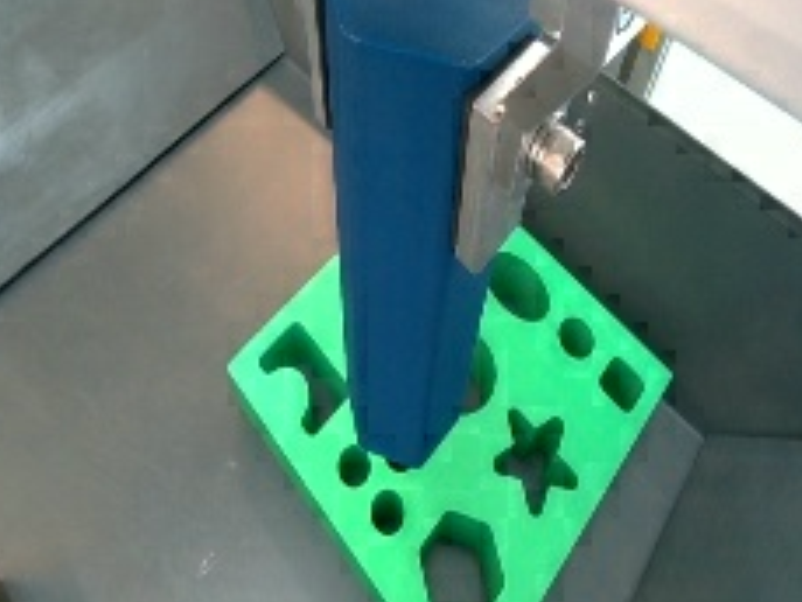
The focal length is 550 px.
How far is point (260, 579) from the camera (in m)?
0.38
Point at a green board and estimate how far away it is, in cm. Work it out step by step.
Position in the image: (562, 393)
Edge pixels: (343, 544), (590, 296)
Span in pixels = sqrt((590 - 343)**2 + (544 - 296)**2) = 350 px
Actual span ~ 23.0 cm
Distance = focal length * actual span / span in pixels = 550 * 23.0 / 350 = 36.1 cm
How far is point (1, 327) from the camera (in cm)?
45.4
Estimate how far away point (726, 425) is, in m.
0.41
